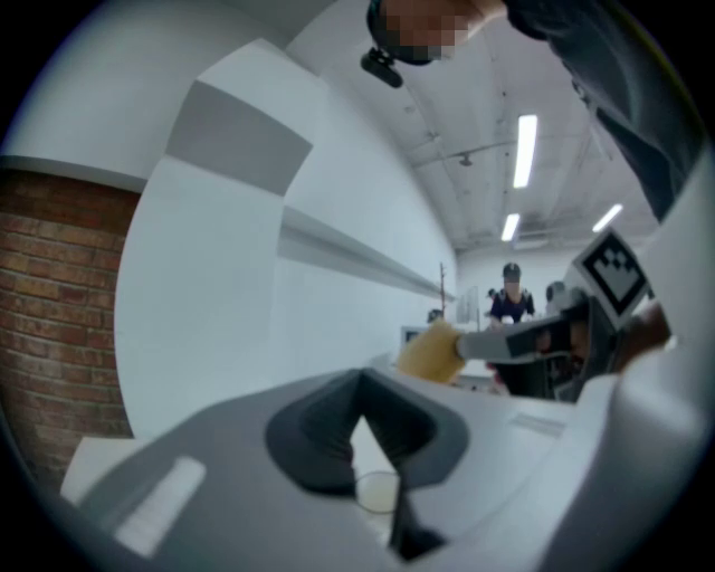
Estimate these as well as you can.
depth of the spot at (x=377, y=297) (inches): 48.2
the brush near (x=431, y=353) depth (from camera) (inches): 6.0
the spot at (x=241, y=223) camera depth (inches): 15.5
straight-line distance the brush near (x=431, y=353) to the spot at (x=284, y=258) (inches): 26.7
